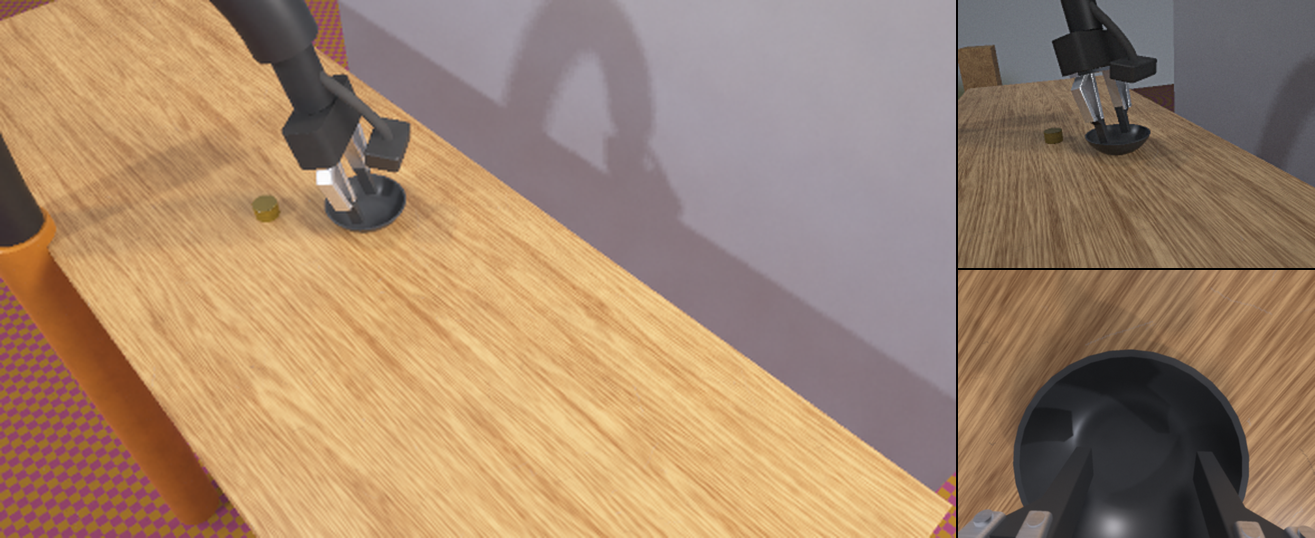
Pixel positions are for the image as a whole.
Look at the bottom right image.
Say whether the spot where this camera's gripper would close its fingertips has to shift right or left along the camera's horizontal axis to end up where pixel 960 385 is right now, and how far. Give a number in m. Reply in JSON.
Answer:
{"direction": "left", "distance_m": 0.106}

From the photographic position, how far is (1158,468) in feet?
0.400

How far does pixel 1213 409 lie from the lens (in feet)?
0.323

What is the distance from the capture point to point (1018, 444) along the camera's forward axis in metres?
0.098

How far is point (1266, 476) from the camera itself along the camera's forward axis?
0.406 feet

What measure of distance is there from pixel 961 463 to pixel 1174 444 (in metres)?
0.130

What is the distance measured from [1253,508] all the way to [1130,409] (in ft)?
0.304

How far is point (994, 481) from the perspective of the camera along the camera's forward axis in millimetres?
132

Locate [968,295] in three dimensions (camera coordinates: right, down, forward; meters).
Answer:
(-0.093, -0.060, 0.119)

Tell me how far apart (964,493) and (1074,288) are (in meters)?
0.140

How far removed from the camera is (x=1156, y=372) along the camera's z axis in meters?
0.099

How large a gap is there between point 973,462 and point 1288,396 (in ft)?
0.613

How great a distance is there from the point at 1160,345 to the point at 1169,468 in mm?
69

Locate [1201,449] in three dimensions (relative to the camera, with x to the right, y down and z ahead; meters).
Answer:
(0.034, 0.024, 0.113)

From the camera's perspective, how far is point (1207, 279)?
112 mm

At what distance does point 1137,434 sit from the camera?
12.0 centimetres

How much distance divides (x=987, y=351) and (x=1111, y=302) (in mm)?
75

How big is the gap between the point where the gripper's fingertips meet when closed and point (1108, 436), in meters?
0.029

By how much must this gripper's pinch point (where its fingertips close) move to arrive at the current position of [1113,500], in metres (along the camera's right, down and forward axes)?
(-0.016, 0.028, 0.023)

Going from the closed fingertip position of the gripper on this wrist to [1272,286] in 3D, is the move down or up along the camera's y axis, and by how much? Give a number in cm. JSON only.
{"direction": "up", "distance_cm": 8.9}

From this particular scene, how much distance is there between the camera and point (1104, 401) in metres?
0.116

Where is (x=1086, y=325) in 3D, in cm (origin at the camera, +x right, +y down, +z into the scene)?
(-2.7, -4.3, 11.8)
